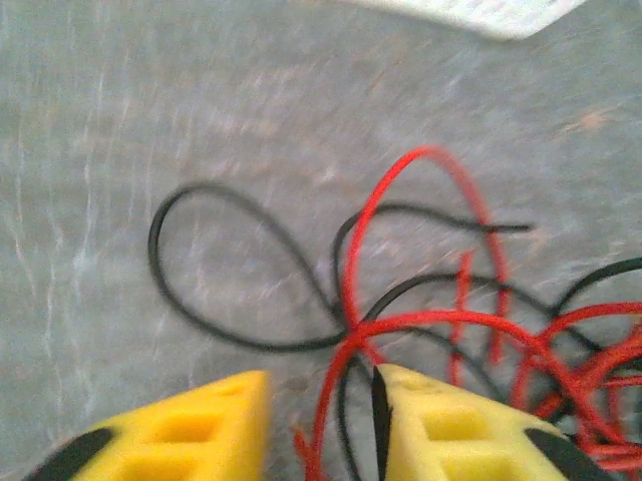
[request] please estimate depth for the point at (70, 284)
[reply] About 4.9in from the camera.
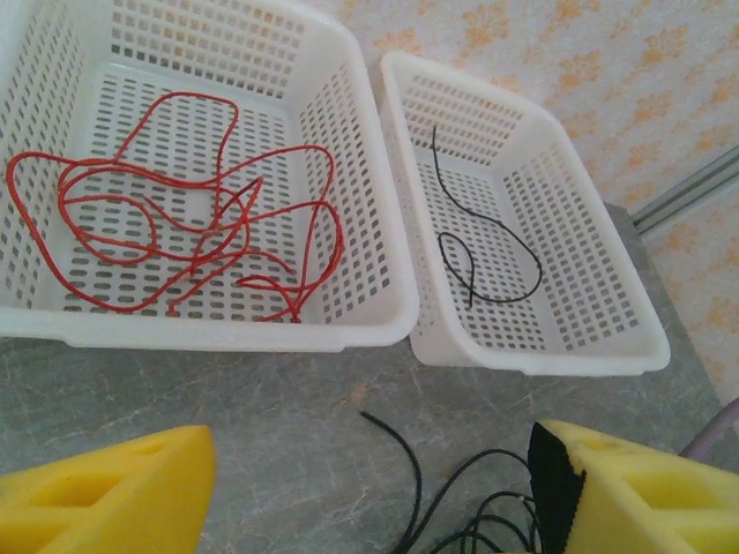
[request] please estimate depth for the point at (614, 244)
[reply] About 18.9in from the camera.
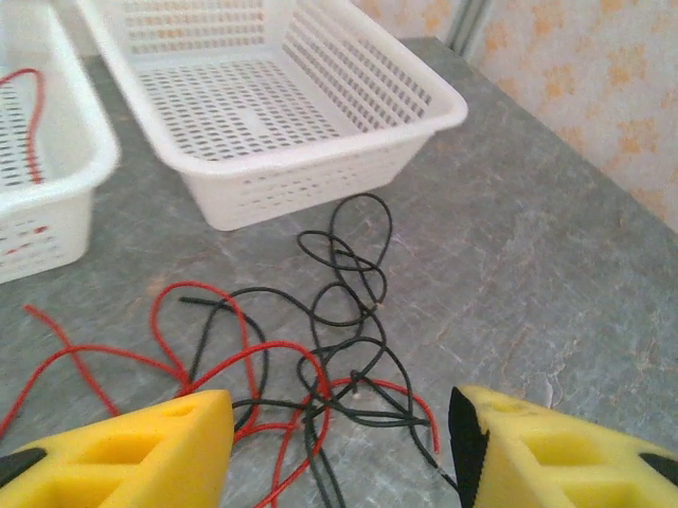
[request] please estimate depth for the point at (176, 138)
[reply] About 16.1in from the camera.
